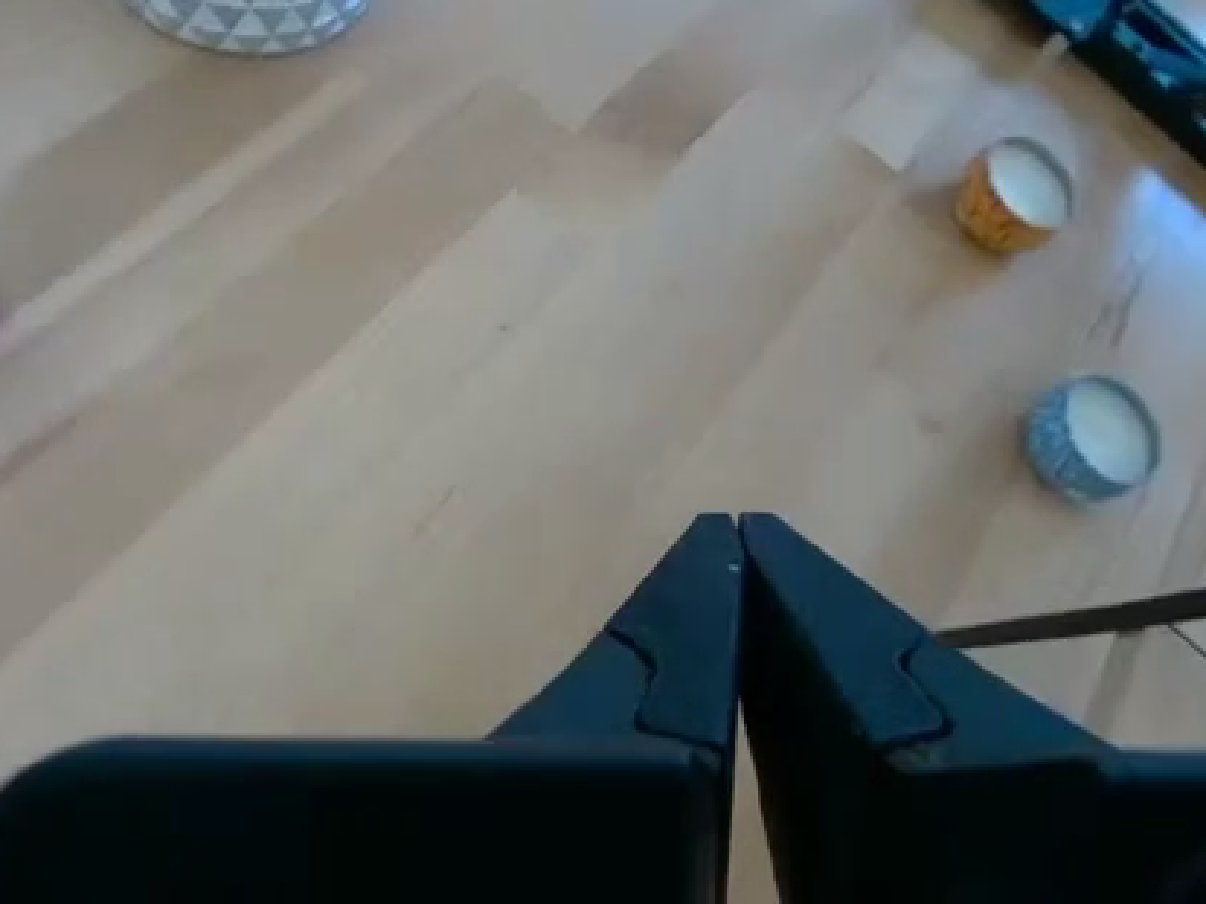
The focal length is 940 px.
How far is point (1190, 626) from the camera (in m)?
0.291
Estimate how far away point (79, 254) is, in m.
0.367
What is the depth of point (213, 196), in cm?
39.3
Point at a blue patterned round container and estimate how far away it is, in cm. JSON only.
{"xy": [1094, 449], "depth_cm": 45.6}
